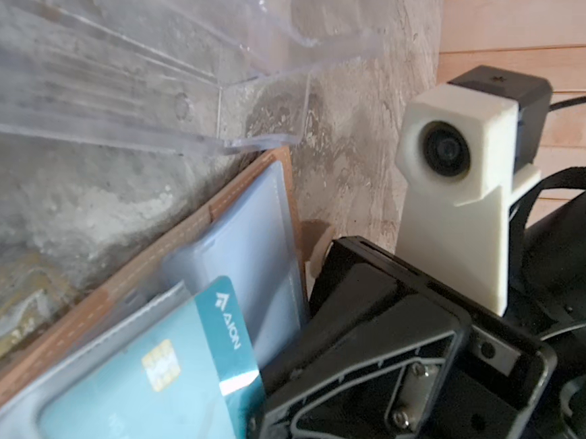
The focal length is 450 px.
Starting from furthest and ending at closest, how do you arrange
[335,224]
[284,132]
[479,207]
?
[335,224] > [284,132] > [479,207]

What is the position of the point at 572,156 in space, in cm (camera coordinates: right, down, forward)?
(37.1, -7.8, 61.3)

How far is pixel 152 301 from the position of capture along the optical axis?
0.119 meters

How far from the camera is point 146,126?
0.384ft

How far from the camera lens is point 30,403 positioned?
0.297ft

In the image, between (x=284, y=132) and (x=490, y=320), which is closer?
(x=490, y=320)

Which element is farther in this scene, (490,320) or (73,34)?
(490,320)

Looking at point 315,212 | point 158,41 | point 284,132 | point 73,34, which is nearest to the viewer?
point 73,34

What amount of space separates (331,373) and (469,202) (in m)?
0.071

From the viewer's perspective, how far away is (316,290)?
21.3 cm

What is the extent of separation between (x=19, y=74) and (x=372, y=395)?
15.0cm

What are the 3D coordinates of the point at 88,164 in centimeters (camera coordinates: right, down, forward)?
(-4.7, -1.2, 10.1)

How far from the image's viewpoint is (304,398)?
0.157 meters

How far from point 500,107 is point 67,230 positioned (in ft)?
0.410

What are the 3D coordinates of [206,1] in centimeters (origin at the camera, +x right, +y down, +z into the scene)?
(-2.6, -6.1, 13.5)

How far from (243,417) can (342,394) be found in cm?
4.3

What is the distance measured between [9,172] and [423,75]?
47.5 cm

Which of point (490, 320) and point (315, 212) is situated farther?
point (315, 212)

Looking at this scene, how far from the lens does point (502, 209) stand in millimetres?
148

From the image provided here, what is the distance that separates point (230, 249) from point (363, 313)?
5.9 centimetres

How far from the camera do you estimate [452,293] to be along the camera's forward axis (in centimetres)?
17.2

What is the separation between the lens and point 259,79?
0.169 meters

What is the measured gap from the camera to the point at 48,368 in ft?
0.310
